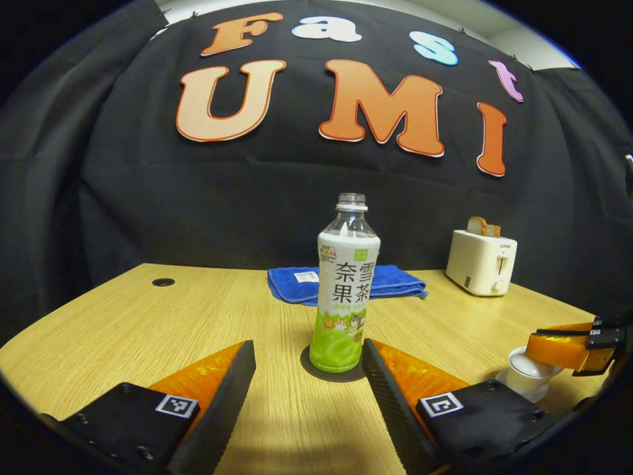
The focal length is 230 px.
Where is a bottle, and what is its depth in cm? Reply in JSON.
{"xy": [347, 241], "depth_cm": 20.5}
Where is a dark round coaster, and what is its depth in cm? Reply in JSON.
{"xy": [356, 374], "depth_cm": 23.1}
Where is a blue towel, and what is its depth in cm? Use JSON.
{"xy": [392, 282], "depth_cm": 49.4}
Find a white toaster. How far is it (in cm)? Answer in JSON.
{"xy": [480, 261], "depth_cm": 46.3}
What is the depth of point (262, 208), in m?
0.588
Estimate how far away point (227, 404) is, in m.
0.084
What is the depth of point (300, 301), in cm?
43.2
